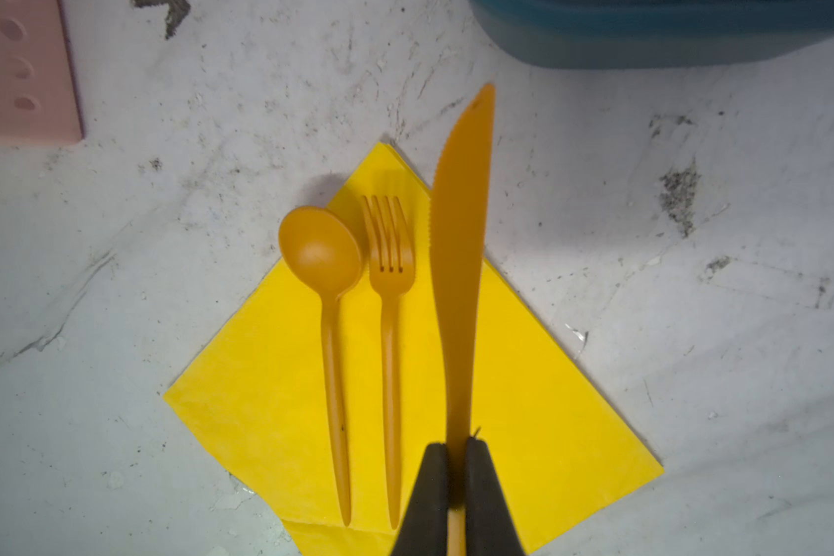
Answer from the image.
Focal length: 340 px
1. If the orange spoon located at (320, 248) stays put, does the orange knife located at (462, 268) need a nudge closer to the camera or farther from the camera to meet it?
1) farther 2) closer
1
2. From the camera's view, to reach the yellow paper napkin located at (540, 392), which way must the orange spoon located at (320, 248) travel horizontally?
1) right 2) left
1
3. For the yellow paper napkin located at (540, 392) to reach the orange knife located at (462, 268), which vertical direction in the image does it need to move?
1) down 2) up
2
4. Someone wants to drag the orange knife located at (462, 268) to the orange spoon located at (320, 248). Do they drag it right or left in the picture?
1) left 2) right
1
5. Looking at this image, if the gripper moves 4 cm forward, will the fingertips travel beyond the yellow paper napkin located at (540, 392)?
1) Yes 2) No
2
